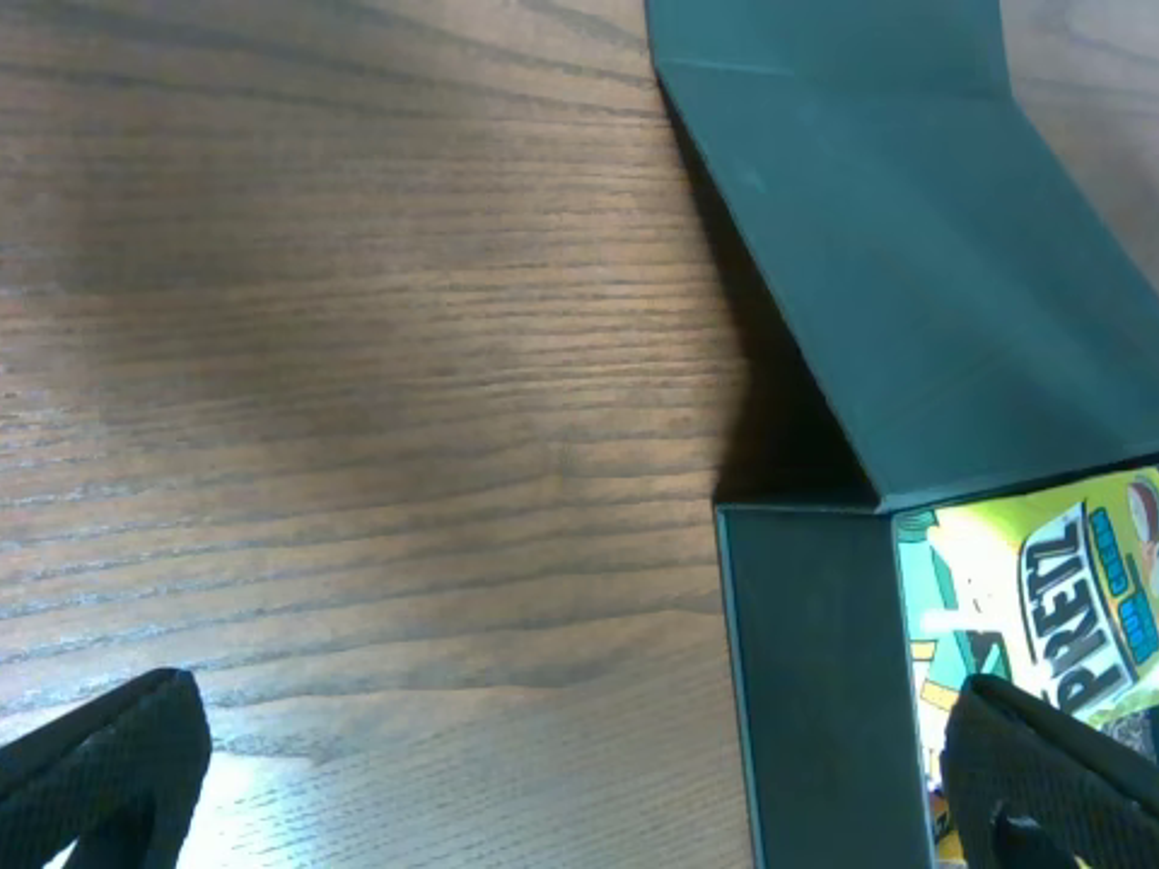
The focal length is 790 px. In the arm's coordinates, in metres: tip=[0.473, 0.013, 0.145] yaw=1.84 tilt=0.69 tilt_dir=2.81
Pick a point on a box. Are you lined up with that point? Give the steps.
Box: pixel (1015, 377)
Where the gripper would land if lowered vertically: (347, 590)
Gap right in the picture ≈ 0.201 m
Gap up in the picture ≈ 0.069 m
Picture right, in the arm's axes = (cos(yaw), sin(yaw)) = (cos(1.84), sin(1.84)) = (-0.266, 0.964)
Picture up, in the arm's axes = (-sin(yaw), cos(yaw)) = (-0.964, -0.266)
Move = gap right × picture right + gap up × picture up = 0.201 × (-0.266, 0.964) + 0.069 × (-0.964, -0.266) = (-0.120, 0.175) m
New position = tip + move = (0.473, 0.013) + (-0.120, 0.175) = (0.353, 0.188) m
Length of the move = √((-0.120)² + 0.175²) = 0.212 m
Lined up (within 0.02 m)? 0.212 ≥ 0.02, so no
